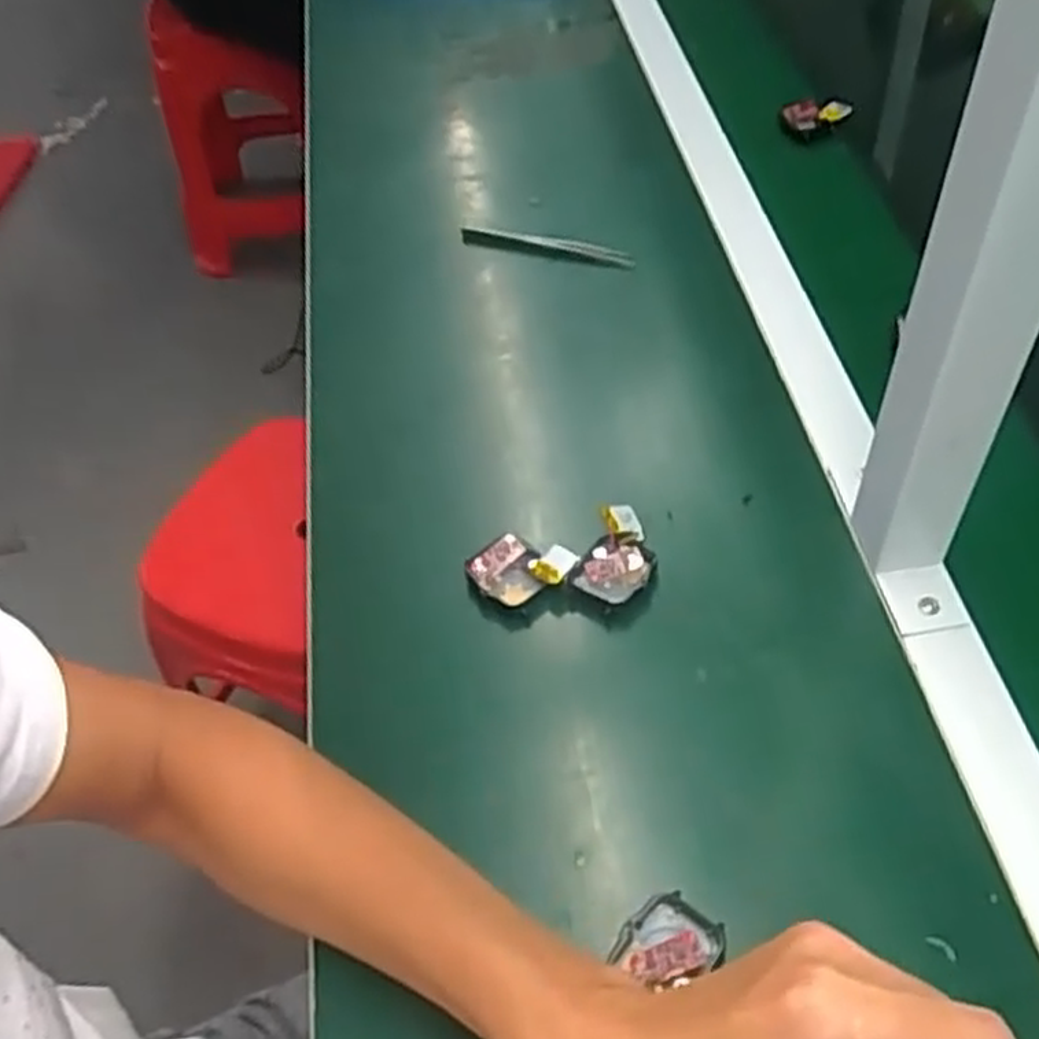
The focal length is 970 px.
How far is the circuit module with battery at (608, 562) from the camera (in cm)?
52.9
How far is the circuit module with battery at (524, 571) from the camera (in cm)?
52.1
